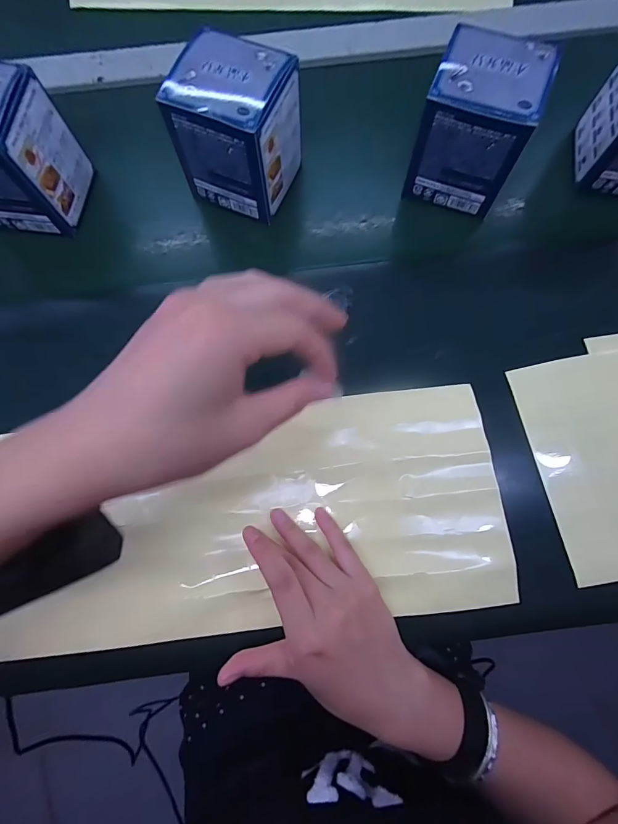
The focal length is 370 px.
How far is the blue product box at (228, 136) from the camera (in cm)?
31.5
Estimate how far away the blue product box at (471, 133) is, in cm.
31.2
